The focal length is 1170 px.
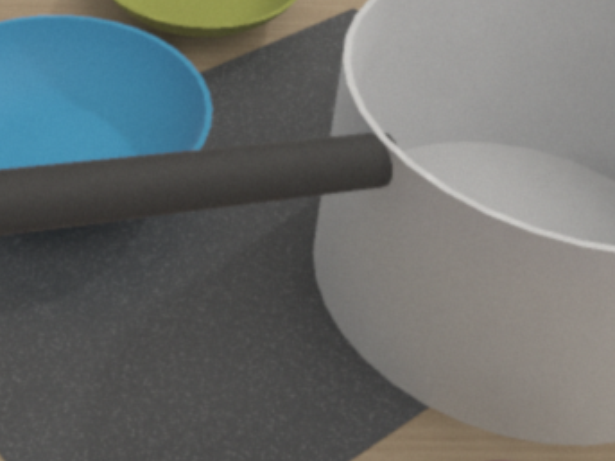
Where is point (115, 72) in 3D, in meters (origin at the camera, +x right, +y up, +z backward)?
(-0.104, 0.086, -0.627)

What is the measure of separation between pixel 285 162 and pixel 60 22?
0.813 ft

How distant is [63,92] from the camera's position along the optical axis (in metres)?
0.62

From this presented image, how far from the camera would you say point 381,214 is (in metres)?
0.47

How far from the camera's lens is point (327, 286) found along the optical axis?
21.30 inches

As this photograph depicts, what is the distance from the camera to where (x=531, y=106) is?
2.055 ft

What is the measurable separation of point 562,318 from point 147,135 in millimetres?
247

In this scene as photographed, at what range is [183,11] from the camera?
69.8 centimetres

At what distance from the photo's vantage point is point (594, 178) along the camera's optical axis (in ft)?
2.08

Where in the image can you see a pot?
(538, 144)

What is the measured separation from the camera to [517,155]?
63.9cm

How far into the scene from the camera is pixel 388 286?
0.49m

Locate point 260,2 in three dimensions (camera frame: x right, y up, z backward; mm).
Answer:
(-28, 140, -712)
